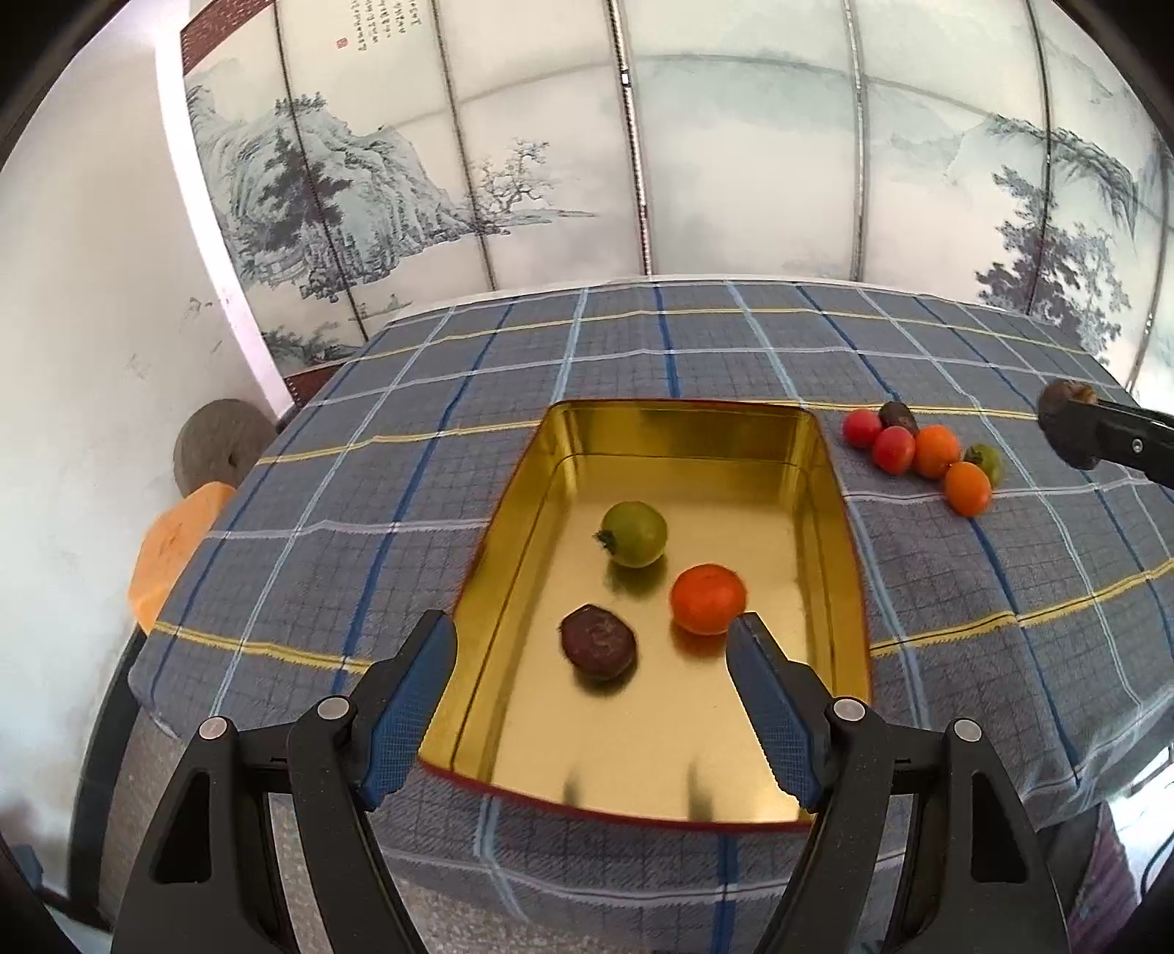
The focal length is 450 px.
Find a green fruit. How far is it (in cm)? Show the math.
Location: (633, 531)
Opposite edges: (603, 519), (663, 550)
Size in pixels = √((663 − 603)² + (550 − 519)²) = 68 px
Actual size ≈ 3.6 cm
Depth = focal length × actual size ÷ size in pixels = 450 × 3.6 ÷ 68 = 23.8 cm
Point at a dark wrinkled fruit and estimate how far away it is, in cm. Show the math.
Location: (596, 641)
Opposite edges: (569, 614), (625, 670)
Size in pixels = √((625 − 569)² + (670 − 614)²) = 79 px
Actual size ≈ 3.7 cm
Depth = focal length × actual size ÷ size in pixels = 450 × 3.7 ÷ 79 = 21.1 cm
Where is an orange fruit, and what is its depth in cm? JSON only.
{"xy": [939, 448], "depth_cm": 24.4}
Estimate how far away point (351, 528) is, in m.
0.308
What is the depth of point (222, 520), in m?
0.343
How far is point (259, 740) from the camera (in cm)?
6.2
